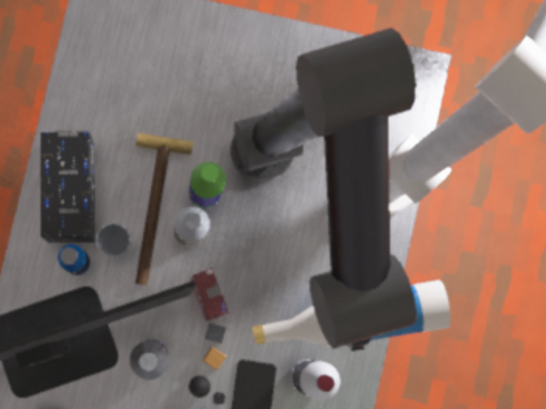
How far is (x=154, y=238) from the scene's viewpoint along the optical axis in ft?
4.946

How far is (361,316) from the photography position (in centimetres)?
95.8

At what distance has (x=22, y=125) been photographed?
2.355m

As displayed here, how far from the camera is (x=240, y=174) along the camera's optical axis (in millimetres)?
1567

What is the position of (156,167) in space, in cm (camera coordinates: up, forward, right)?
(7.4, 152.5, -22.7)

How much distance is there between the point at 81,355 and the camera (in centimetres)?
146.0

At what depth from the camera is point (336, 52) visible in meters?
0.879

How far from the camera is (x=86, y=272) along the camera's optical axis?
1.496 metres

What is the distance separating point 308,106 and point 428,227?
5.293 feet

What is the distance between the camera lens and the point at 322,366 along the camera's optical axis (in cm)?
140.0

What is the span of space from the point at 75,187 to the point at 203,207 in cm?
25.8

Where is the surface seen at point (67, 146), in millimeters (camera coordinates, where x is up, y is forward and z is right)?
(109, 1432, -379)

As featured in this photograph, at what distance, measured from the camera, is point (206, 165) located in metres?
1.362

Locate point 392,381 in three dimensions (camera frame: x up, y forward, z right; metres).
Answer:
(-0.532, 2.381, 0.358)
